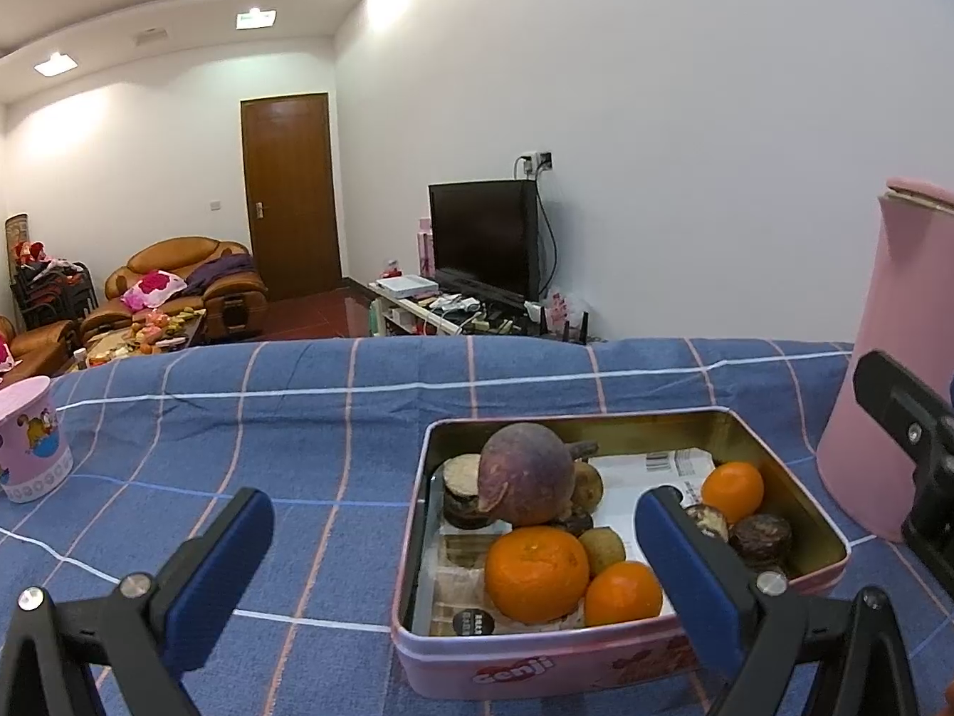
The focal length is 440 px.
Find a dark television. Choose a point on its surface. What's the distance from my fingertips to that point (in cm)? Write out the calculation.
Where the fingertips would meet: at (451, 481), depth ≈ 13.1 cm
Dark television: at (486, 241), depth ≈ 171.9 cm
Forward = object depth - fingertip depth = 171.9 - 13.1 = 158.8 cm
Right of the fingertips ≈ 13.9 cm
Down from the fingertips ≈ -54.6 cm
Straight-line distance = √(forward² + right² + down²) = √(158.8² + 13.9² + (-54.6)²) = 168.5 cm
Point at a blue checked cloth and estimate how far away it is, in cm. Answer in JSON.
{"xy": [305, 692], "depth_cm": 13.8}
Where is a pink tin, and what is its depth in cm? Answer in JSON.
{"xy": [549, 663], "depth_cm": 12.5}
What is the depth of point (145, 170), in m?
3.017
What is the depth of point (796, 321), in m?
0.812
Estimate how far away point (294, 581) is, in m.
0.198
